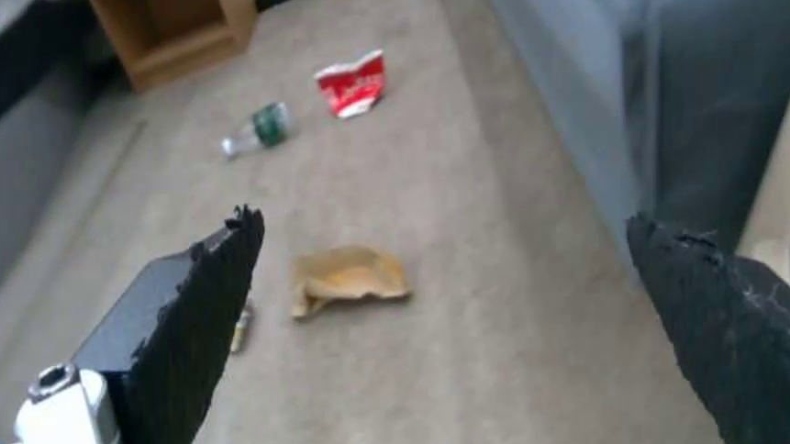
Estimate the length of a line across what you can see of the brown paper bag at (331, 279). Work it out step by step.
Real size ≈ 16.3 cm
Edges: (293, 288), (401, 265)
Size in the image = √((401 − 293)² + (288 − 265)²) = 110 px
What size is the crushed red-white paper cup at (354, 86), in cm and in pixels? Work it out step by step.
Real size ≈ 14.8 cm
Edges: (325, 97), (385, 76)
Size in the image = √((385 − 325)² + (97 − 76)²) = 64 px
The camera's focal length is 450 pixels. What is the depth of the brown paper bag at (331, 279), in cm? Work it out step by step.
Distance from the camera = focal length × real size / size in the image = 450 × 16.3 / 110 = 66.7 cm
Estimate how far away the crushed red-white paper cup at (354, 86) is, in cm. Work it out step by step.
Distance from the camera = focal length × real size / size in the image = 450 × 14.8 / 64 = 104.1 cm
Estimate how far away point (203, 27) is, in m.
1.562
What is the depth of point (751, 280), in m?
0.090
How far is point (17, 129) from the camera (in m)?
1.184
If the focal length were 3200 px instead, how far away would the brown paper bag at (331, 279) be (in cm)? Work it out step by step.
Distance from the camera = focal length × real size / size in the image = 3200 × 16.3 / 110 = 474.2 cm
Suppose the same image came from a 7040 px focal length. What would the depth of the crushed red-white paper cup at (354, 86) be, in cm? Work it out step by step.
Distance from the camera = focal length × real size / size in the image = 7040 × 14.8 / 64 = 1628.0 cm
